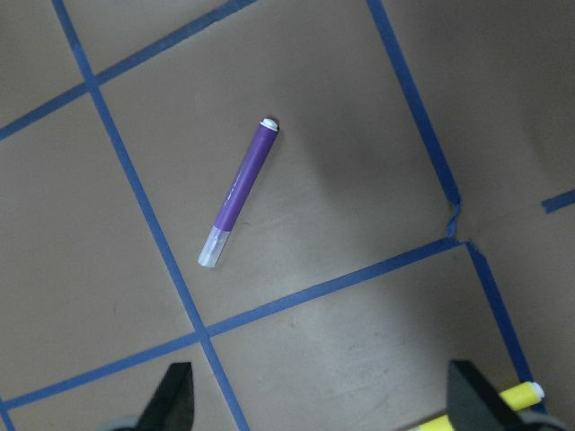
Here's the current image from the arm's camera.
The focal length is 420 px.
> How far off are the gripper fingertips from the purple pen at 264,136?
21.3 cm.
